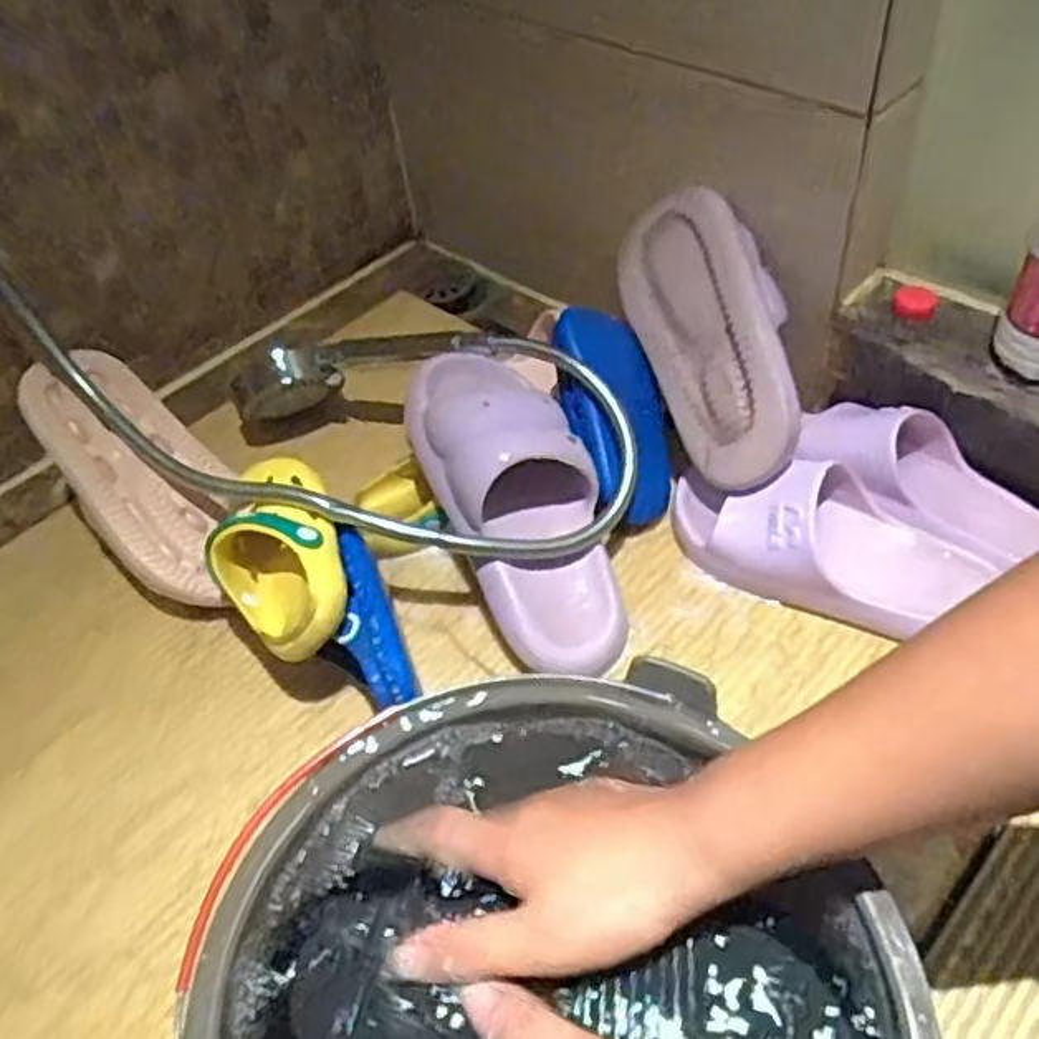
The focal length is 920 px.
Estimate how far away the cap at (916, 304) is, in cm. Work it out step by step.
Edge pixels: (891, 302), (939, 302)
Physical size parallel to the image plane ≈ 3.7 cm
Size in the image = 939 - 891 = 48 px
Depth = focal length · physical size / size in the image = 920 · 3.7 / 48 = 70.9 cm
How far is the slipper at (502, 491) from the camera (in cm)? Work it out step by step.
Edge pixels: (452, 354), (605, 674)
Physical size parallel to the image plane ≈ 25.6 cm
Size in the image = √((605 - 452)² + (674 - 354)²) = 355 px
Depth = focal length · physical size / size in the image = 920 · 25.6 / 355 = 66.3 cm
